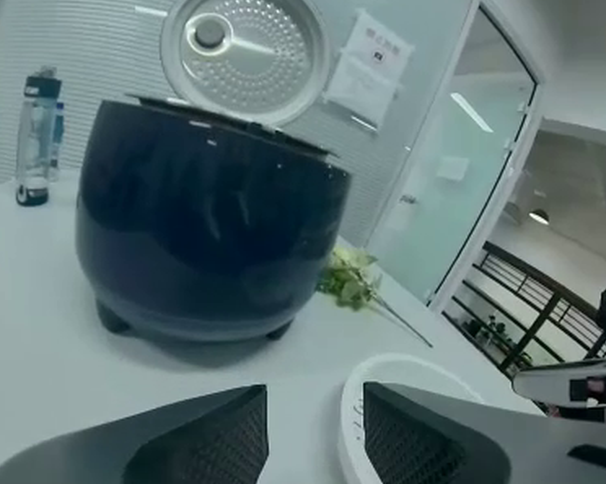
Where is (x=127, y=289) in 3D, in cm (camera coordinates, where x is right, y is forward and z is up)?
(-12.9, 15.8, -3.3)

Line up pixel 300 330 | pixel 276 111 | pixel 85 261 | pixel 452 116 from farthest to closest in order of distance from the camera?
pixel 452 116
pixel 276 111
pixel 300 330
pixel 85 261

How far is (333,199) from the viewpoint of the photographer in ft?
0.682

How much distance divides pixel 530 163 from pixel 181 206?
520.0cm

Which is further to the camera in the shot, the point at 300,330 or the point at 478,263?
the point at 478,263

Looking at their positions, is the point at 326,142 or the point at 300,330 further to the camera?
the point at 326,142

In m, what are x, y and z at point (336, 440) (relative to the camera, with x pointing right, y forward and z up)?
(0.029, 0.181, -0.180)

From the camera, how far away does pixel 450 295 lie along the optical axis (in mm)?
1863

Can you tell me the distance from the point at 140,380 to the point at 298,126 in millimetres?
1094

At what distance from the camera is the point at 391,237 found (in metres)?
2.328

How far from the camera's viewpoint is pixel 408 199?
2.196 metres

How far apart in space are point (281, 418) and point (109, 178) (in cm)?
23.4

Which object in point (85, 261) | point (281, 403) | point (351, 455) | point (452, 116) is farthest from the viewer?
point (452, 116)

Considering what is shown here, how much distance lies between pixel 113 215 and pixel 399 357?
1.027ft

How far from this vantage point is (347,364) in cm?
28.6

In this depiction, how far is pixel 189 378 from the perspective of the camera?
0.195 metres

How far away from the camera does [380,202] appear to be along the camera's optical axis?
1.339 metres

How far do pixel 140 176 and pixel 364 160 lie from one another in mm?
1202

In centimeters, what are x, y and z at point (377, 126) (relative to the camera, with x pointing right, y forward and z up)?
(35.7, 113.2, 57.3)

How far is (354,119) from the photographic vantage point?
1099 mm

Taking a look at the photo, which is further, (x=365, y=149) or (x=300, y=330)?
(x=365, y=149)

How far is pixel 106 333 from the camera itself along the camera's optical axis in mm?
199

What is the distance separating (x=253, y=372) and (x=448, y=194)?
213.8 centimetres
